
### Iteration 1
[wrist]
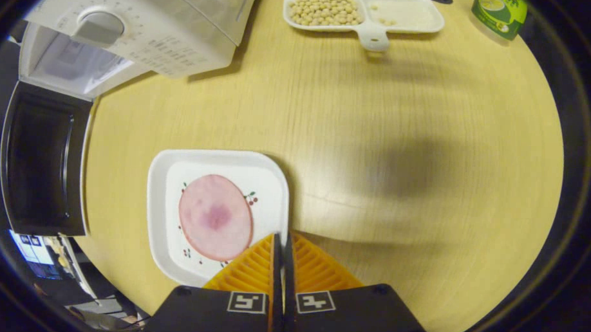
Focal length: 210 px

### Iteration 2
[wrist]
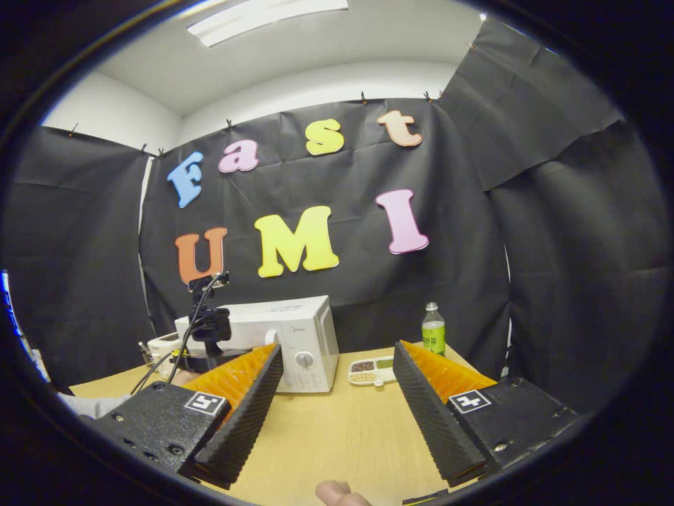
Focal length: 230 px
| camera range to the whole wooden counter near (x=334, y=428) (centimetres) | 31.7 |
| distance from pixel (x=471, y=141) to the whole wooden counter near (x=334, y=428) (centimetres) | 123.9 |
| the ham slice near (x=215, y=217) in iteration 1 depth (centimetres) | 16.5 |
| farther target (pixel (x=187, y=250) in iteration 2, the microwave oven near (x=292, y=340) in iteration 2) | pixel (x=187, y=250) in iteration 2 |
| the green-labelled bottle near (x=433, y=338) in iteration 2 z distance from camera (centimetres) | 50.0 |
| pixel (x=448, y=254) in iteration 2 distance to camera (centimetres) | 81.5 |
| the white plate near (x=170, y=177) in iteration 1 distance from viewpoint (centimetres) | 18.8 |
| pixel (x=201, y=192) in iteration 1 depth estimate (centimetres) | 17.1 |
